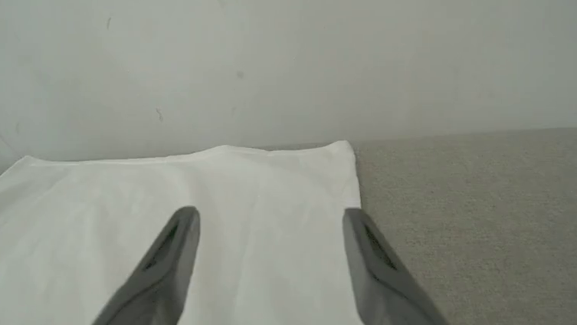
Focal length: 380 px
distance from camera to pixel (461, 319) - 199 mm.
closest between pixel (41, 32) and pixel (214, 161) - Pixel (214, 161).
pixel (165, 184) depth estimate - 336 mm.
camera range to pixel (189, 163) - 372 mm.
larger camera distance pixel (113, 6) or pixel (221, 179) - Pixel (113, 6).
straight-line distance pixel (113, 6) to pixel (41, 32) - 109 mm.
